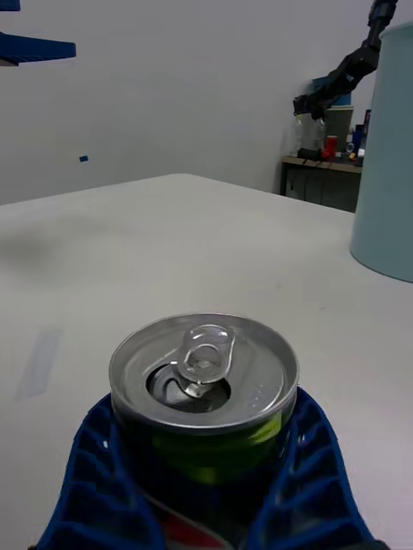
Does the gap between the lens and the spot at column 46, row 16 exceed 200 centimetres? Yes or no?

no

For this image, is the spot at column 15, row 33 less than 200 centimetres away from the camera? Yes or no?

yes

Calculate the distance from the spot at column 235, row 268 to the spot at column 134, row 133.

111 centimetres

